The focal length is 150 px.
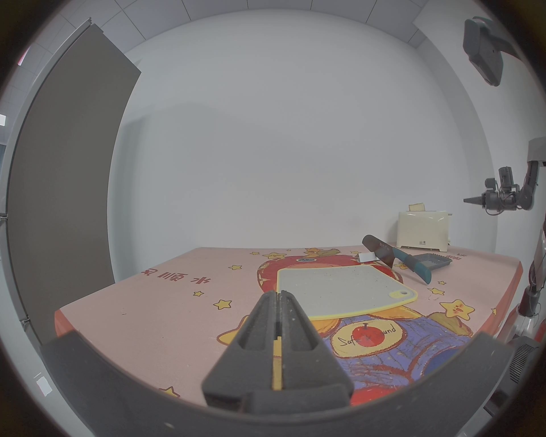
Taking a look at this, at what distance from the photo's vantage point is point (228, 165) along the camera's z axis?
62.2 centimetres

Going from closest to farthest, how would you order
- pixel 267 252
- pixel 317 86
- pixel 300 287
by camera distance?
pixel 300 287
pixel 267 252
pixel 317 86

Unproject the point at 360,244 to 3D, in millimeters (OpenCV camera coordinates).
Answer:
(403, 120, 629)

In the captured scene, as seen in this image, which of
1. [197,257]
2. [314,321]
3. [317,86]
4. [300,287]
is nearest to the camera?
[314,321]

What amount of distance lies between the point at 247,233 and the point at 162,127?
0.761m

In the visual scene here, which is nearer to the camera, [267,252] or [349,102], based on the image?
[267,252]

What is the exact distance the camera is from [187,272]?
0.338m

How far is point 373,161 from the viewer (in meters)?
0.626

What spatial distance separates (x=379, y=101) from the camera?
61.0cm

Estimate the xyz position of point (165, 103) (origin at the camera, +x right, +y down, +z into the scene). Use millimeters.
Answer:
(-645, -690, 613)

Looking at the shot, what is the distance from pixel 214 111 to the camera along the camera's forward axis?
2.022 feet

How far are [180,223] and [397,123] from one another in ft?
4.273

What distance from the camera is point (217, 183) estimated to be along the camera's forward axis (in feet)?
2.046

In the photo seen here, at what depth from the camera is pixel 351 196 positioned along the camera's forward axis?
2.057ft

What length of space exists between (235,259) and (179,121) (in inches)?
30.33

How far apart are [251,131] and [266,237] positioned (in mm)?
491

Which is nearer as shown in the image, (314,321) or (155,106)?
(314,321)

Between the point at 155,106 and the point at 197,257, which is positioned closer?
the point at 197,257

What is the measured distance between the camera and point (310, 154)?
0.623 m

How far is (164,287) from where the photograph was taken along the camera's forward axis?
242 mm

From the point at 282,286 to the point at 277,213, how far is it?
383mm

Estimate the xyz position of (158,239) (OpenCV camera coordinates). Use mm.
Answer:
(-585, 102, 626)

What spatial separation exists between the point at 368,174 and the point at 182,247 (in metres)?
0.961
